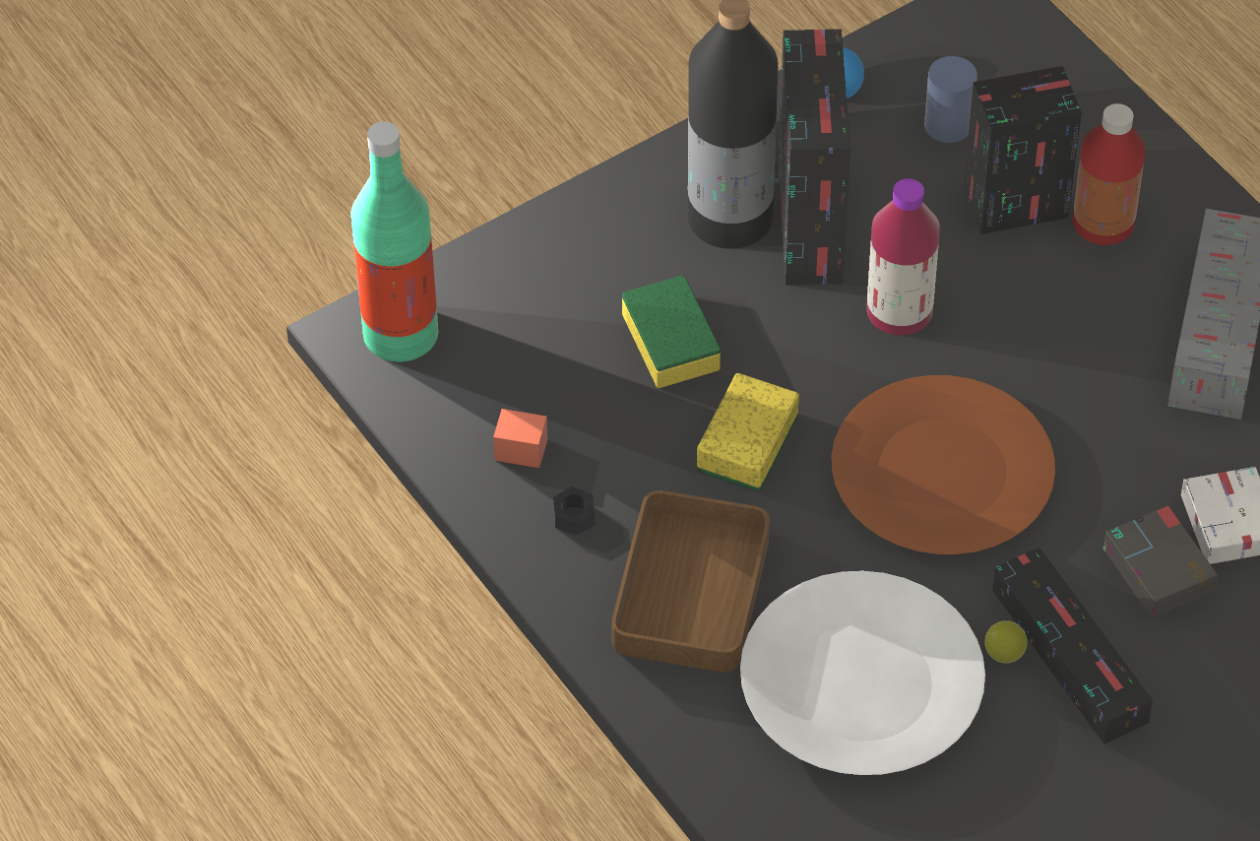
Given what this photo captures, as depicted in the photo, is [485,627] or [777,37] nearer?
[485,627]

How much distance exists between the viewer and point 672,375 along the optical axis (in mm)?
3839

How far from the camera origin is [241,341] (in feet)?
15.68

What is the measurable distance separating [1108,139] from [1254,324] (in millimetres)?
236

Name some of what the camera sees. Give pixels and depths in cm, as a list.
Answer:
- bottle (731,131): 381.4 cm

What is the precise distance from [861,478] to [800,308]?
0.747 ft

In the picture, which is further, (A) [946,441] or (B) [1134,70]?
(B) [1134,70]

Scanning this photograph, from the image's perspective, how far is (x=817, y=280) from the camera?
3.92 meters

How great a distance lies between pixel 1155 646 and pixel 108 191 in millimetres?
1796

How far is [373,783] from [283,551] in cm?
34.5

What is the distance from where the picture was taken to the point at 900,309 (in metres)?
3.85

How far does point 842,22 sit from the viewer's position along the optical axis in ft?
16.73

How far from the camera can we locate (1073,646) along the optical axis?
142.10 inches

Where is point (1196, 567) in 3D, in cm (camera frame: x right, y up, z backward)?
(53.9, -14.0, -367.6)

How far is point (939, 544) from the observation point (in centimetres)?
371.5

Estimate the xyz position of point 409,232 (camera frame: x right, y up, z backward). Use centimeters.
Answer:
(-21.3, 18.1, -372.5)

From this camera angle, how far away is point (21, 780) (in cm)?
439.6

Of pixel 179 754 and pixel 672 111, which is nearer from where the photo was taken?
pixel 179 754
